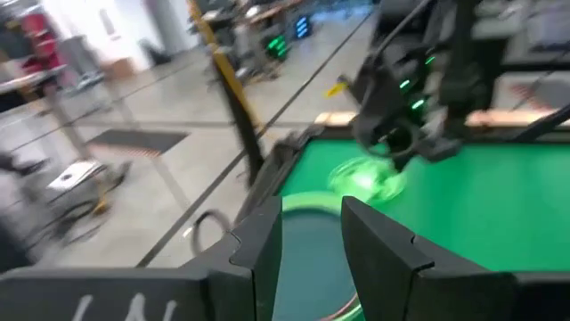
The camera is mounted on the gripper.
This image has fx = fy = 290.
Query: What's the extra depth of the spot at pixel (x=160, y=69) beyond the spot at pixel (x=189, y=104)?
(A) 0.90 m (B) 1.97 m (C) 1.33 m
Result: (B)
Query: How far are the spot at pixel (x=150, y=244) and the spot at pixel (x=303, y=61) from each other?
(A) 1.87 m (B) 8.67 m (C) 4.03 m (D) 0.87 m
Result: (C)
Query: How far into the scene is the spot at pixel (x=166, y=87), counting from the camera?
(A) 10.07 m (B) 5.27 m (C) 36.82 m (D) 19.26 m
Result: (B)
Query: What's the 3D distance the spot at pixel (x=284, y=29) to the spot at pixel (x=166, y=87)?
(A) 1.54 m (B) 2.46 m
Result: (B)
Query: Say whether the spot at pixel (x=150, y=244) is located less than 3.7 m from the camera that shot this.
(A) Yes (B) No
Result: (A)
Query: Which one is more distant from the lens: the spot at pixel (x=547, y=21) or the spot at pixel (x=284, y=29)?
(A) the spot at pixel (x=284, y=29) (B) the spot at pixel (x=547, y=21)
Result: (A)
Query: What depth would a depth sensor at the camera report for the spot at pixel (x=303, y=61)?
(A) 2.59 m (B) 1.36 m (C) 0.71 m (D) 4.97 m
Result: (D)
